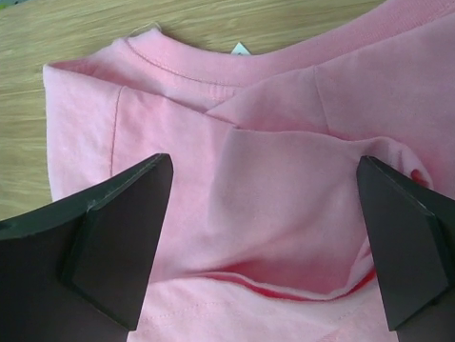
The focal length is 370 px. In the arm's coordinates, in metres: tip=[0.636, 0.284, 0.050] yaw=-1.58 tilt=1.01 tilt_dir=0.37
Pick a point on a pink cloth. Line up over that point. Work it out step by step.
Pink cloth: at (445, 83)
Going straight down, the gripper lands at: (269, 164)
Error right in the picture ≈ 0.066 m
Error up in the picture ≈ 0.032 m
Picture right, in the arm's axes = (cos(yaw), sin(yaw)) = (cos(-1.58), sin(-1.58)) = (-0.009, -1.000)
Picture up, in the arm's axes = (-sin(yaw), cos(yaw)) = (1.000, -0.009)
Move = error right * picture right + error up * picture up = 0.066 * (-0.009, -1.000) + 0.032 * (1.000, -0.009) = (0.031, -0.066) m
Target = tip + move = (0.636, 0.284) + (0.031, -0.066) = (0.667, 0.218) m
Distance to move = sqrt(0.031^2 + (-0.066)^2) = 0.073 m
Lined up before moving (within 0.02 m)? 0.073 >= 0.02, so no
